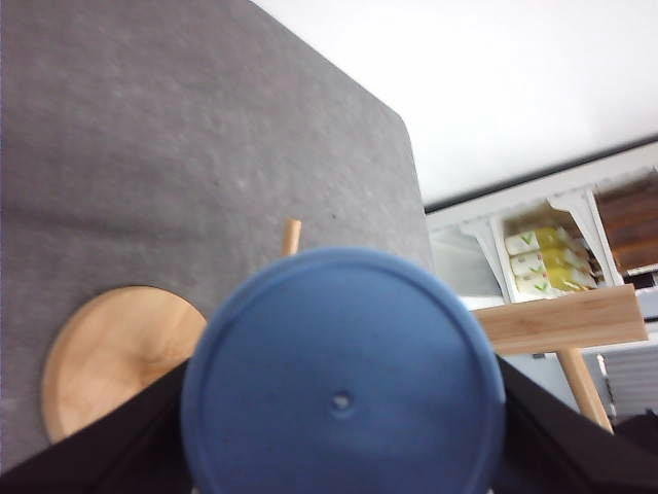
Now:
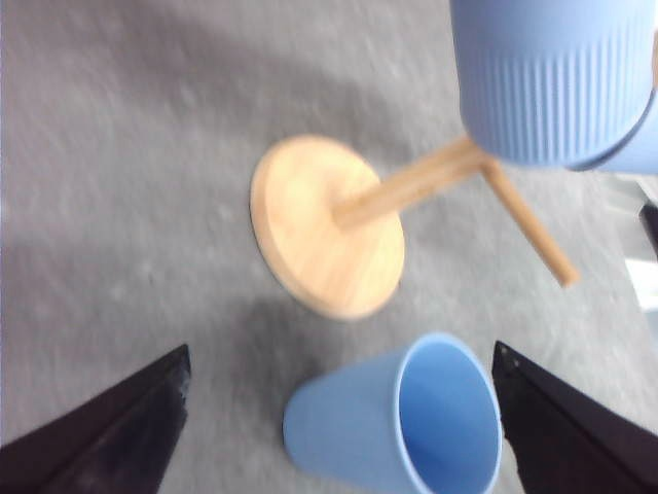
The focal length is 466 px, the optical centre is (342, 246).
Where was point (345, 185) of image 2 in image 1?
[162, 338]
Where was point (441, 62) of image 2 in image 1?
[294, 165]
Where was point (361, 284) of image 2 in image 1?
hidden
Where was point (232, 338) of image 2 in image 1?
out of view
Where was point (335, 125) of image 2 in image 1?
[163, 261]
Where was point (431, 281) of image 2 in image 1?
hidden
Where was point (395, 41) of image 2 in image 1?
[246, 150]
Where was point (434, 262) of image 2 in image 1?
hidden
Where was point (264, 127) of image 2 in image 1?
[72, 283]
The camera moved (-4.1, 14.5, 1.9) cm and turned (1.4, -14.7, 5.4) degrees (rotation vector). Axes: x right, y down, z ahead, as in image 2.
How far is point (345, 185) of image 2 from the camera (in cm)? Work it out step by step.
Same point in image 1: (162, 338)
Lens distortion: small
Without the rotation = (162, 338) rotated by (-1.4, 14.7, -5.4) degrees = (298, 354)
Disparity in y = 354 - 185 = 169 px
Pixels from centre = 354 - 246 = 108 px
Depth = (focal length * move down - pixels from centre * move ahead) / disparity = (466 * 14.5 - 108 * 1.9) / 169 = (6757 - 205.2) / 169 = 6551.8 / 169 = 38.8 cm
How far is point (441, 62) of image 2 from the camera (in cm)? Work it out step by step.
Same point in image 1: (294, 165)
Lens distortion: small
Without the rotation = (294, 165) rotated by (-1.4, 14.7, -5.4) degrees = (407, 176)
Disparity in y = 176 - 62 = 114 px
Pixels from centre = 176 - 246 = -70 px
Depth = (focal length * move down - pixels from centre * move ahead) / disparity = (466 * 14.5 - (-70) * 1.9) / 114 = (6757 - (-133)) / 114 = 6890 / 114 = 60.4 cm
